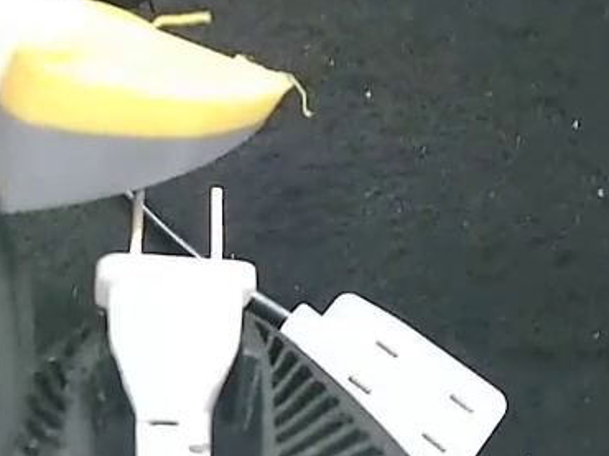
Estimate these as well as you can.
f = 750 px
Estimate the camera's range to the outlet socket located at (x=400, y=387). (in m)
0.189m
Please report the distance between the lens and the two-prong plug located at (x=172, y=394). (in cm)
11.3cm
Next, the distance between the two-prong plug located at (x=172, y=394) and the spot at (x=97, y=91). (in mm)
49mm
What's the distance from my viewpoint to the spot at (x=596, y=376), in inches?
8.5in
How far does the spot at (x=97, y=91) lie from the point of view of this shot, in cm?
8.7cm
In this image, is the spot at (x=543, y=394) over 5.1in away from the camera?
yes
